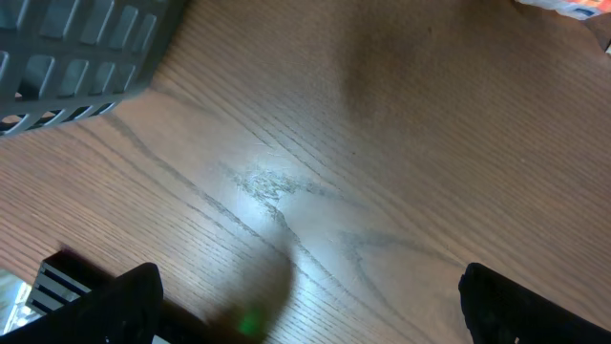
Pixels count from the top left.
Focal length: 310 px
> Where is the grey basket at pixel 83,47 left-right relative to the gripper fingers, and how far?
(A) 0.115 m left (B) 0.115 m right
(A)
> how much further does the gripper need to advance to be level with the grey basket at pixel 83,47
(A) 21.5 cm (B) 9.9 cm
(B)
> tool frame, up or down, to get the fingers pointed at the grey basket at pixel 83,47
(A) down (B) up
(B)
